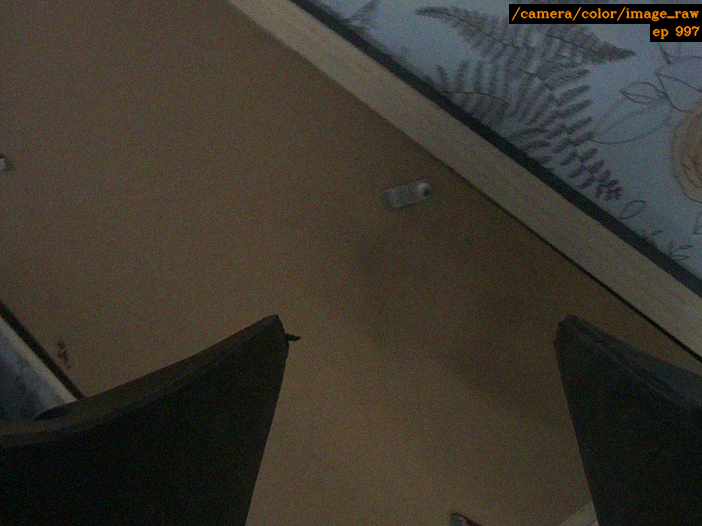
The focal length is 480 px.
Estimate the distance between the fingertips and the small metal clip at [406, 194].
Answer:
5.6 cm
